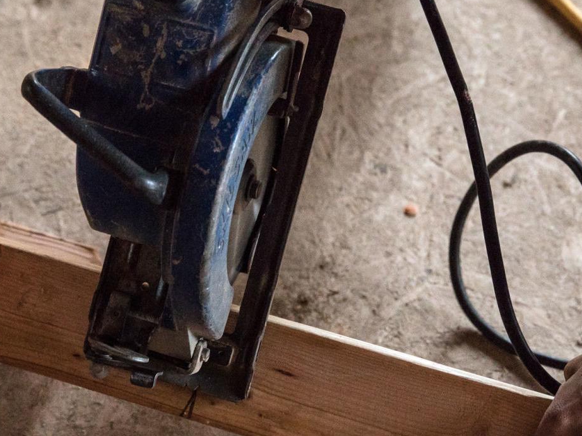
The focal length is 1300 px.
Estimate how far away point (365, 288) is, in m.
1.31
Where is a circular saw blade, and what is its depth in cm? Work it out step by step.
Position in the image: (252, 195)
Edge pixels: (230, 281), (272, 118)
Apparent size = √((272 − 230)² + (281 − 118)²) = 168 px
Real size ≈ 12.7 cm
Depth = focal length × real size ÷ apparent size = 1300 × 12.7 ÷ 168 = 98.3 cm
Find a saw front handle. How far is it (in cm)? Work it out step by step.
Position in the image: (90, 134)
Edge pixels: (24, 76), (161, 200)
Apparent size = √((161 − 24)² + (200 − 76)²) = 185 px
Real size ≈ 11.8 cm
Depth = focal length × real size ÷ apparent size = 1300 × 11.8 ÷ 185 = 82.9 cm
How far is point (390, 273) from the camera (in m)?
1.32
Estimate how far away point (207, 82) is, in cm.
87.5
